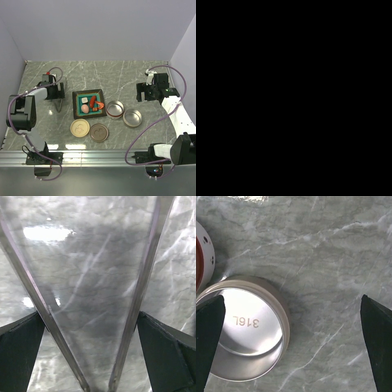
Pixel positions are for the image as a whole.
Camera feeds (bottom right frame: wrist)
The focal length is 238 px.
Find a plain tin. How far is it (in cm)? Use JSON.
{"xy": [250, 337], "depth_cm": 30.6}
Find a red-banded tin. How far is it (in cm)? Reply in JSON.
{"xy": [196, 259], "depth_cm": 24.8}
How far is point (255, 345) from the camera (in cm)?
30.8
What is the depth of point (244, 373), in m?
0.28
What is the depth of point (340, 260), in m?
0.29
